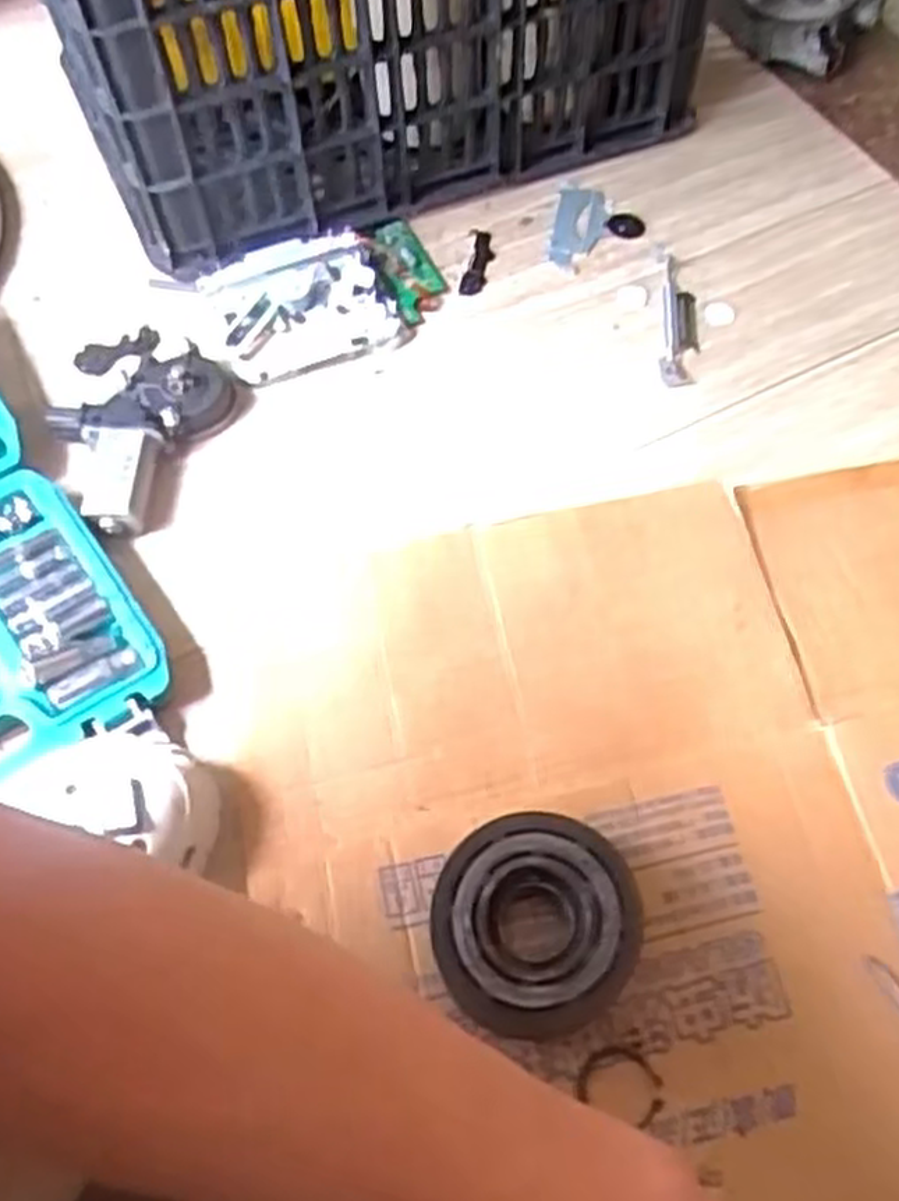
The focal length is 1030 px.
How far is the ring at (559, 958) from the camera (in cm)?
51.6
